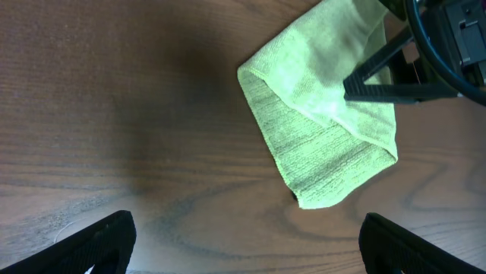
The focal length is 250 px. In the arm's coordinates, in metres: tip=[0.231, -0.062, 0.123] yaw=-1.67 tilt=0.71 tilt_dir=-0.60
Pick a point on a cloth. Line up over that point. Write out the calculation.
Cloth: at (329, 134)
Where the gripper would land: (185, 196)
Offset right in the image: about 0.159 m
Offset up in the image: about 0.067 m
Image right, in the arm's axes = (cos(yaw), sin(yaw)) = (cos(-1.67), sin(-1.67)) = (-0.099, -0.995)
Image up, in the arm's axes = (-sin(yaw), cos(yaw)) = (0.995, -0.099)
Move = offset right * image right + offset up * image up = 0.159 * (-0.099, -0.995) + 0.067 * (0.995, -0.099) = (0.051, -0.165) m
New position = tip + move = (0.231, -0.062) + (0.051, -0.165) = (0.282, -0.227) m
Length of the move = sqrt(0.051^2 + (-0.165)^2) = 0.173 m
Lined up already (within 0.02 m)? 0.173 >= 0.02, so no
